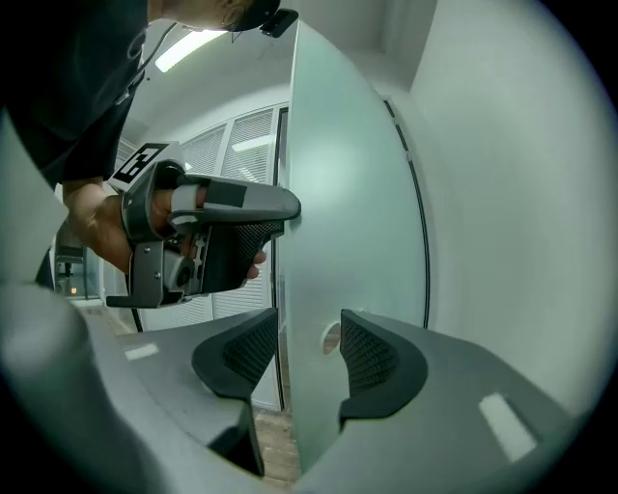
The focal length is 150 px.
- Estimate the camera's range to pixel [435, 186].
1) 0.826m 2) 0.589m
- 2)
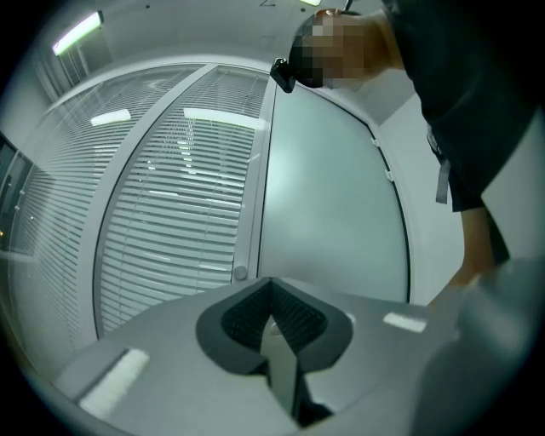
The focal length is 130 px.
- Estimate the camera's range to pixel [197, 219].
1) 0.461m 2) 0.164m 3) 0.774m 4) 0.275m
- 4)
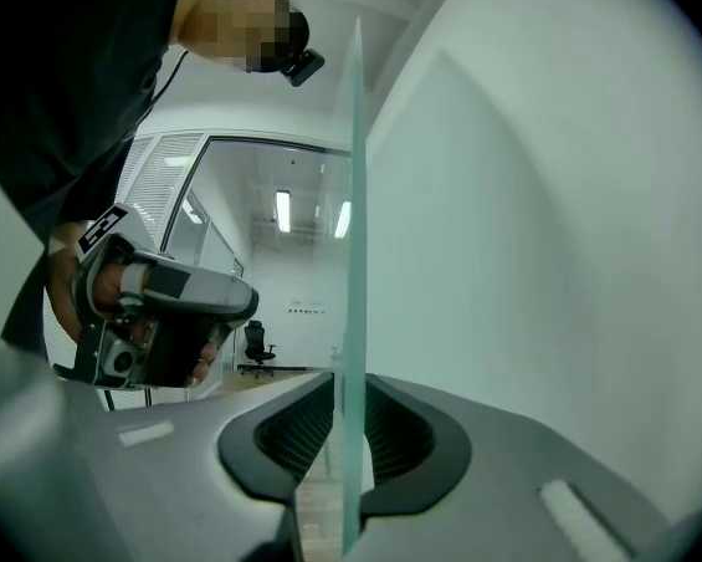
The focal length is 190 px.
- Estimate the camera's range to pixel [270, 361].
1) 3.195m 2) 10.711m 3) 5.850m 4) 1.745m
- 1)
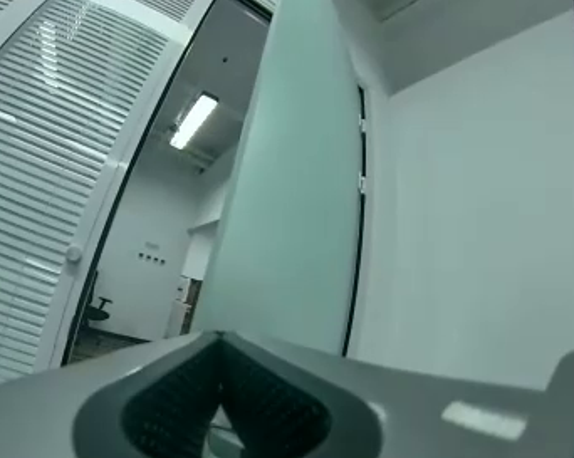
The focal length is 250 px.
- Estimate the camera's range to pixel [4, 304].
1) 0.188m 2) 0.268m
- 2)
